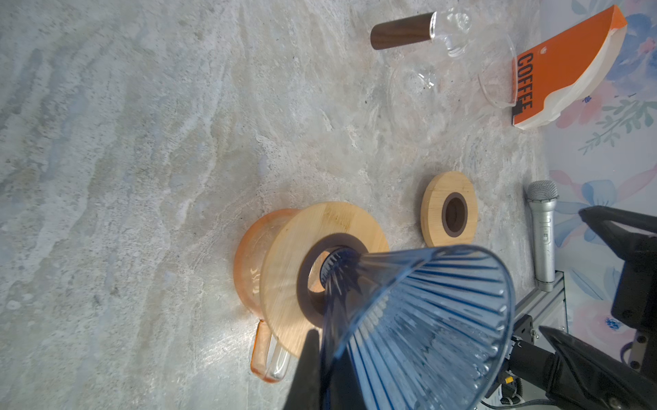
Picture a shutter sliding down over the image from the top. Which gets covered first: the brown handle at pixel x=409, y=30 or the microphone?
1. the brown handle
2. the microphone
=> 1
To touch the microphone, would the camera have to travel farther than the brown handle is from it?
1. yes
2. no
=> 1
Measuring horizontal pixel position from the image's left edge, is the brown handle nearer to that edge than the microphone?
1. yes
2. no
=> 1
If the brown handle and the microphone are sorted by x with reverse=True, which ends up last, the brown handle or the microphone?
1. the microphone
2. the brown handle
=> 2
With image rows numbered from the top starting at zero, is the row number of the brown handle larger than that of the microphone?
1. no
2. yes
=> 1
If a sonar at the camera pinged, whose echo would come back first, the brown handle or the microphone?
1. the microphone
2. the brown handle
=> 2
